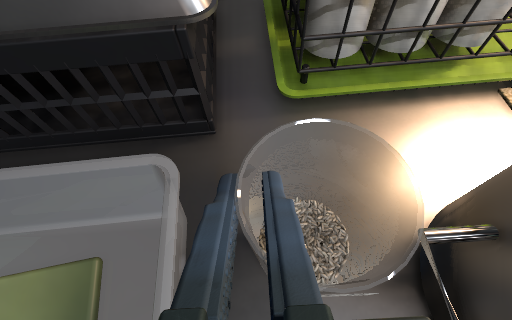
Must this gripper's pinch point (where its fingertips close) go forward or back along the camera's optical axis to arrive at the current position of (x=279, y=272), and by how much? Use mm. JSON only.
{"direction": "back", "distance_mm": 83}

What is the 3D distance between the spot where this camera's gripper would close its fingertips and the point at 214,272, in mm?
84

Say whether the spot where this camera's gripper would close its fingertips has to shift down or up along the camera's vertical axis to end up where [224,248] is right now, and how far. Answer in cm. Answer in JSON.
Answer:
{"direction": "down", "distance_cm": 1.7}

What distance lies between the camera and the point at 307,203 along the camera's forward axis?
24.0 cm

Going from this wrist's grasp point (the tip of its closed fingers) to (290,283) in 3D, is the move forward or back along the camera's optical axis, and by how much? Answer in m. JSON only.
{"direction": "back", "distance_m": 0.089}

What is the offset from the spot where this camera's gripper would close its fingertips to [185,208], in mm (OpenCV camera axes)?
(-68, 34, 102)

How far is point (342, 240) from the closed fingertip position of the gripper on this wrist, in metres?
0.11

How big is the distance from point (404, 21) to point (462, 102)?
4.90 inches

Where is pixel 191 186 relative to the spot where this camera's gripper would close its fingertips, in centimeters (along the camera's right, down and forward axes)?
(-6.5, 1.3, 11.4)

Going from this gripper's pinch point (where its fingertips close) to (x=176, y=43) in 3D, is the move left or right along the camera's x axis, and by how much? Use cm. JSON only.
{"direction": "left", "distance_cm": 5.9}

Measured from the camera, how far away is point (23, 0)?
0.19m

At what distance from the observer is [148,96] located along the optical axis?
0.26 meters

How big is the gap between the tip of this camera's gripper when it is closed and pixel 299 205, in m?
0.09

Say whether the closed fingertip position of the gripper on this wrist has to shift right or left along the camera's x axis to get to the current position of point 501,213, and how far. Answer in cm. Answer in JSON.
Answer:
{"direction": "right", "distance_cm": 14.5}

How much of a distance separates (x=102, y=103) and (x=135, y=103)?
7.8 centimetres

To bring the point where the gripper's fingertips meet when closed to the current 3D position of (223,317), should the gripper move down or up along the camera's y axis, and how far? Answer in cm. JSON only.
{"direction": "down", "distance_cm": 3.2}

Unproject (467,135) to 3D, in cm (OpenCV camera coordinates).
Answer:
(23.9, -2.8, 29.9)

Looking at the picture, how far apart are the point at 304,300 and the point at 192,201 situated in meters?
0.21

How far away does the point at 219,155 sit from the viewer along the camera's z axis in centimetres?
30.0

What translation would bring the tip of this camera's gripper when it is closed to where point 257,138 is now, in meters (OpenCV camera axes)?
(0.005, -0.040, 0.142)
